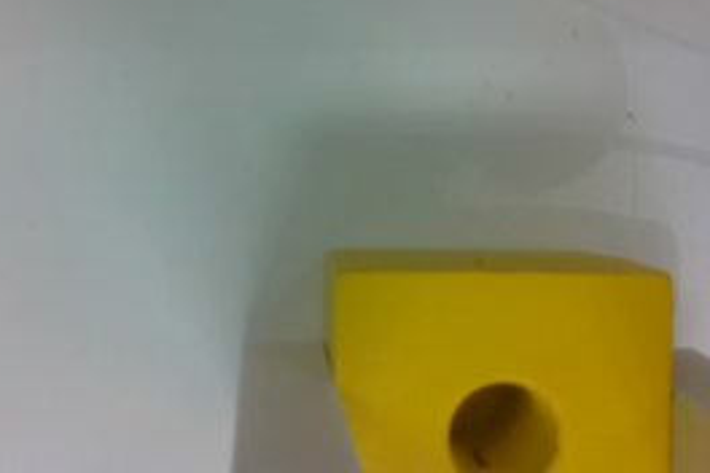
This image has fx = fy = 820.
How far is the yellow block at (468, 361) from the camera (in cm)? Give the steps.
True size ≈ 5.0 cm
Opposite edges: (332, 361), (671, 361)
Size in pixels = 671 - 332 = 339 px
Distance from the camera = focal length × true size / size in pixels = 820 × 5.0 / 339 = 12.1 cm
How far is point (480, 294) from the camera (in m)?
0.124
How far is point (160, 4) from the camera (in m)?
0.151
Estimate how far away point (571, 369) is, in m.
0.124
